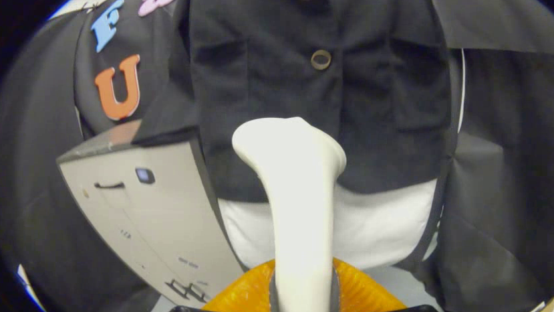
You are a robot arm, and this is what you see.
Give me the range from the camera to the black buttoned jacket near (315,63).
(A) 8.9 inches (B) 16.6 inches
(A) 8.9 inches
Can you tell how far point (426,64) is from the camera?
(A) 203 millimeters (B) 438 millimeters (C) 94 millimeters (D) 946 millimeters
(A) 203 millimeters
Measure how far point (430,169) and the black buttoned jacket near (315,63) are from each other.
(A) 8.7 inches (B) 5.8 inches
(A) 8.7 inches
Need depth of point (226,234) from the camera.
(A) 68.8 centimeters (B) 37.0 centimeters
(B) 37.0 centimeters
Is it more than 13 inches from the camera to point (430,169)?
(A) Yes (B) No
(B) No
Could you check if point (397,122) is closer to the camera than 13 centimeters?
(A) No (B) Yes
(A) No
